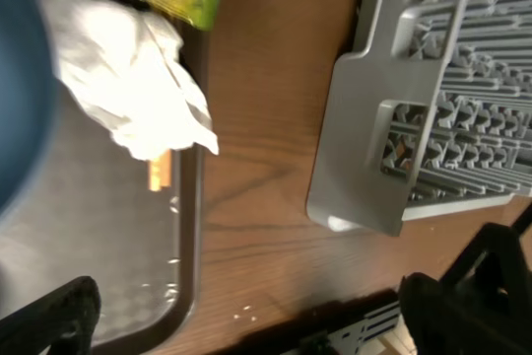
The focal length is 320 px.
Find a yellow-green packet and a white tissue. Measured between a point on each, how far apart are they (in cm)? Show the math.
Yellow-green packet: at (199, 18), depth ≈ 19.6 cm
White tissue: at (133, 88), depth ≈ 19.1 cm
Offset across the image ≈ 5.9 cm
Depth offset = 19.6 − 19.1 = 0.5 cm
Straight-line distance = √(offset across the image² + depth offset²) = √(5.9² + 0.5²) = 5.9 cm
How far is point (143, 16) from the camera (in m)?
0.187
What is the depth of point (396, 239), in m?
0.464
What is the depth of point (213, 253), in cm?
29.3
